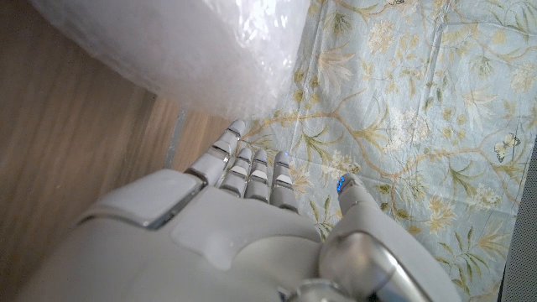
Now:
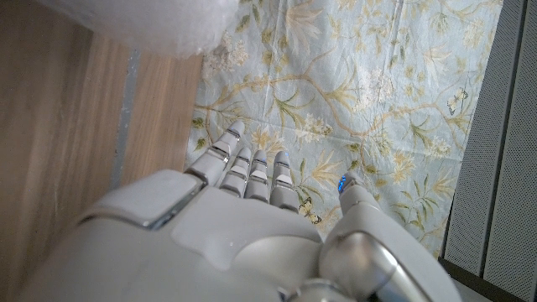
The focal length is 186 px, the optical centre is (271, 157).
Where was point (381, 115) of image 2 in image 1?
[415, 157]
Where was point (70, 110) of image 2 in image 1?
[131, 154]
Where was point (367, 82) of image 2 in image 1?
[399, 123]
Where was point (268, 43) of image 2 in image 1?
[300, 82]
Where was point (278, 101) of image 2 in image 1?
[306, 137]
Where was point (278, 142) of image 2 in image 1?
[303, 176]
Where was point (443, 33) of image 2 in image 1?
[486, 76]
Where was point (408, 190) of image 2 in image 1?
[447, 242]
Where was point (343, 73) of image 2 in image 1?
[374, 113]
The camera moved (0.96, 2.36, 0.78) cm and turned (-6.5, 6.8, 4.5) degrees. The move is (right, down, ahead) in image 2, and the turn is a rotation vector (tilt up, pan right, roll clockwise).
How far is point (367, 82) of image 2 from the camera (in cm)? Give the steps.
In image 1: (399, 123)
Lens distortion: small, but non-square pixels can throw off triangulation
Estimated depth ≈ 51.8 cm
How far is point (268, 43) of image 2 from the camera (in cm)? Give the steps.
In image 1: (300, 82)
Lens distortion: small, but non-square pixels can throw off triangulation
Estimated depth ≈ 47.1 cm
